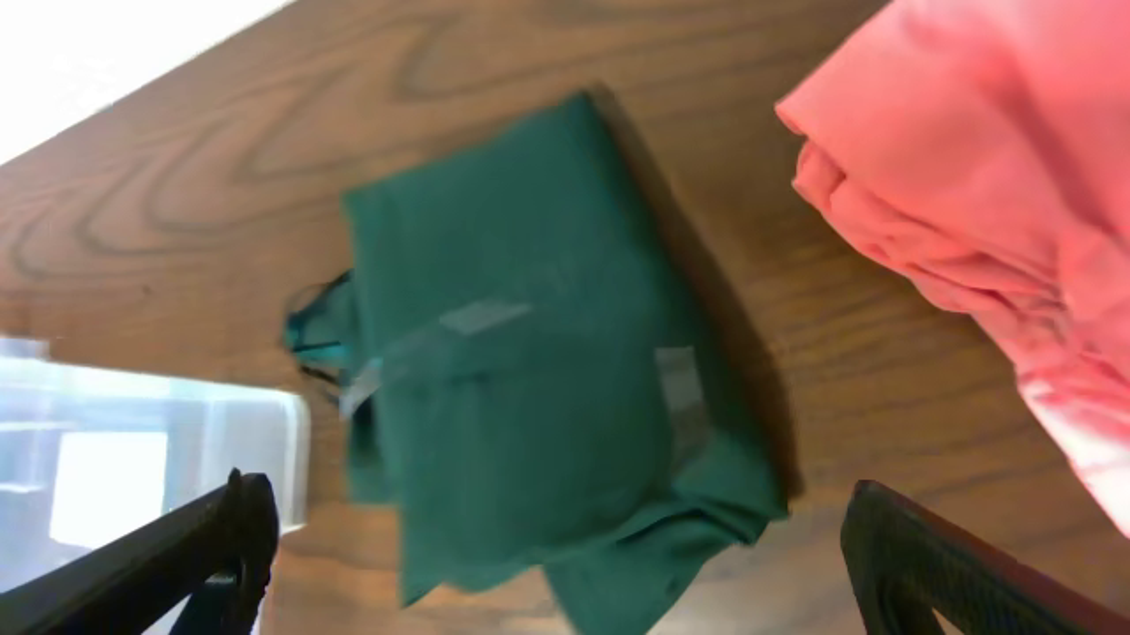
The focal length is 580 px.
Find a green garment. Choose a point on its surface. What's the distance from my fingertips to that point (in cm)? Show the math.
Where the fingertips would meet: pixel (558, 525), depth ≈ 9.5 cm
Green garment: pixel (530, 404), depth ≈ 17.9 cm
Forward = object depth - fingertip depth = 17.9 - 9.5 = 8.4 cm
Right of the fingertips ≈ -0.9 cm
Down from the fingertips ≈ -0.7 cm
Distance = sqrt(forward^2 + right^2 + down^2) = sqrt(8.4^2 + (-0.9)^2 + (-0.7)^2) = 8.5 cm
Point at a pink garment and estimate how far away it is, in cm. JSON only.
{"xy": [989, 210], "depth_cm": 14.0}
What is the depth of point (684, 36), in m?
0.222
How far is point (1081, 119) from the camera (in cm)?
13.0
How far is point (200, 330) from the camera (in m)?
0.348
